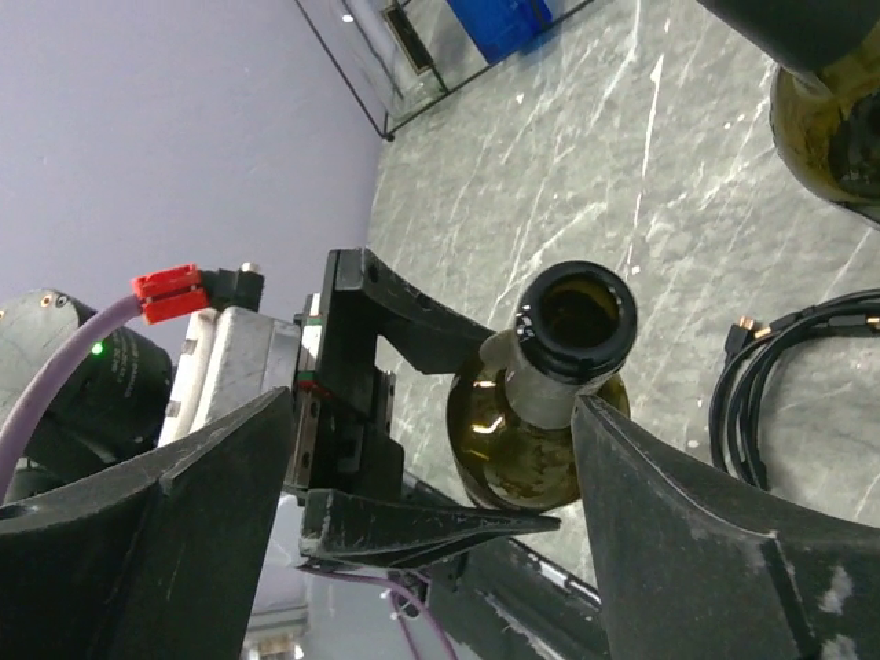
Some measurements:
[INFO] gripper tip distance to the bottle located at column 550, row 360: 32 mm
